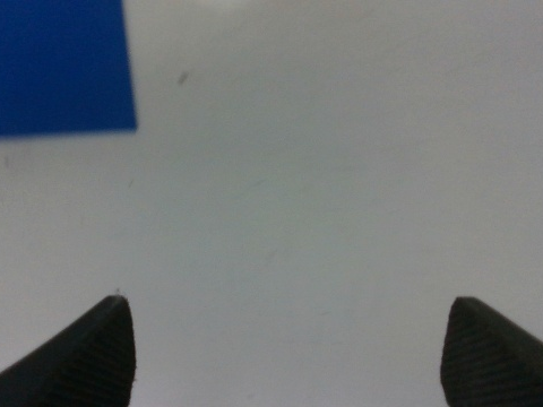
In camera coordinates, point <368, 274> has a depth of 10.5 in.
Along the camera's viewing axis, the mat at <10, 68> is 10.2 in out.
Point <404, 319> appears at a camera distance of 10.6 in.
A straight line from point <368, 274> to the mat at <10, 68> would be 8.4 in long.
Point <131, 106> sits 10.3 in from the camera.
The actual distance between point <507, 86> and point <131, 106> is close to 7.2 in.
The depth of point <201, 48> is 10.1 in.
